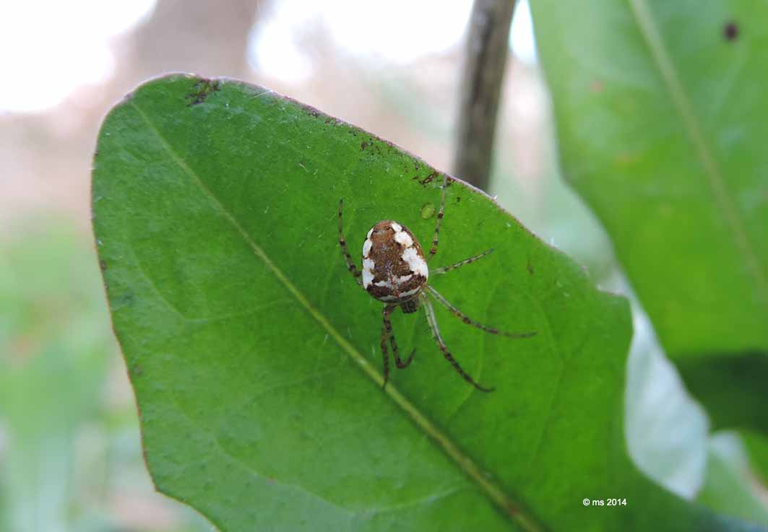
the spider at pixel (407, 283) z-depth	6 centimeters
